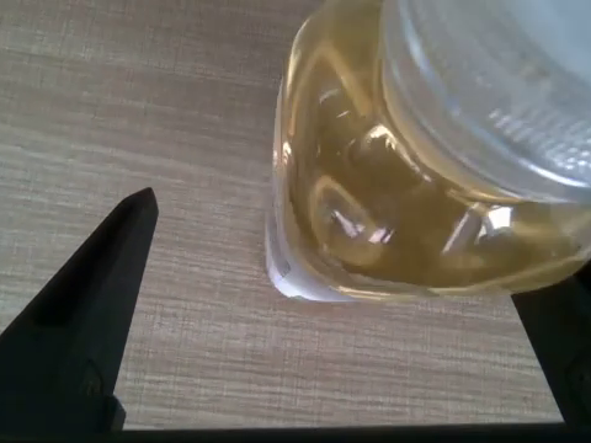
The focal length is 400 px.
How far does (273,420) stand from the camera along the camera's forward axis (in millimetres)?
180

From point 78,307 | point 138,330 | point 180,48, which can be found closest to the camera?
point 78,307

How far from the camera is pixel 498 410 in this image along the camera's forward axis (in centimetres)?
19.5

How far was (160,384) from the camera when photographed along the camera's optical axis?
178mm

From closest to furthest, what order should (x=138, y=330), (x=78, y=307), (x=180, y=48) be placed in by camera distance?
(x=78, y=307), (x=138, y=330), (x=180, y=48)

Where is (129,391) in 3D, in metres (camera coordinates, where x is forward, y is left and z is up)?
(0.175, 0.073, -0.076)

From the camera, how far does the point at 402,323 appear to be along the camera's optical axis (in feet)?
0.66

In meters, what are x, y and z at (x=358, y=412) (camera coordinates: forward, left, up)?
(0.187, -0.029, -0.088)

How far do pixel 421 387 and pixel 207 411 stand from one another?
0.10 metres

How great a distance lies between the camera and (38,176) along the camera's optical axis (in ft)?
0.63

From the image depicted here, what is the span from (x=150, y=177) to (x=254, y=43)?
98 millimetres

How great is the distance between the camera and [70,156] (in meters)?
0.20

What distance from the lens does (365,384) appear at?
0.19m

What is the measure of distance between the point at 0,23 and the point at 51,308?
8.37 inches

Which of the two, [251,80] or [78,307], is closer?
[78,307]

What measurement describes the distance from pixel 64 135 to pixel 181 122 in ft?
0.19

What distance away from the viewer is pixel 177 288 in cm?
19.0

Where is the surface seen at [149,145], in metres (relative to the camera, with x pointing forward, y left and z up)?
(0.205, 0.075, 0.039)

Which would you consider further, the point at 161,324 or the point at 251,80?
the point at 251,80

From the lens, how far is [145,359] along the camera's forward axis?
180mm

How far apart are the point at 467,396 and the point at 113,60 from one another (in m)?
0.25

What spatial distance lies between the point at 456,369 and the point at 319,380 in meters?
0.07
